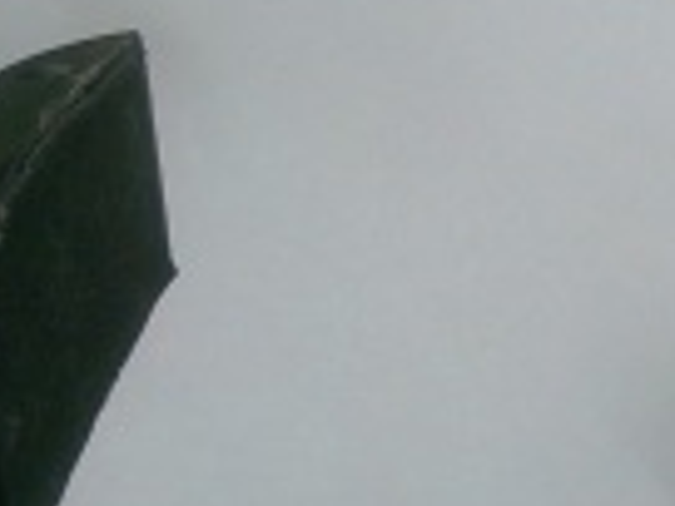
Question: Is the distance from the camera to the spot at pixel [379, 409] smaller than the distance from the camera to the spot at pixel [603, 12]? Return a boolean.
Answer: true

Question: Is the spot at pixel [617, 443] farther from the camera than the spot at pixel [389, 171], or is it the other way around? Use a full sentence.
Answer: In this photo, of the spot at pixel [617, 443] and the spot at pixel [389, 171], the more distant one is the spot at pixel [389, 171].

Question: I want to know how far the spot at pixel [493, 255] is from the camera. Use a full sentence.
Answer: The spot at pixel [493, 255] is at a depth of 31.1 centimetres.

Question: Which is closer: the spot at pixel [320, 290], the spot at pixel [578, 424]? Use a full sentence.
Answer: Measured from the camera, the closer of the spot at pixel [320, 290] and the spot at pixel [578, 424] is the spot at pixel [578, 424].

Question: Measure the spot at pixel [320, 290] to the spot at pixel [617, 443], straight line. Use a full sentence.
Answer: The direct distance between the spot at pixel [320, 290] and the spot at pixel [617, 443] works out to 10.0 centimetres.

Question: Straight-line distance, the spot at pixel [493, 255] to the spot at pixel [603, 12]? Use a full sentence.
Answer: The real-world distance between the spot at pixel [493, 255] and the spot at pixel [603, 12] is approximately 12.5 centimetres.

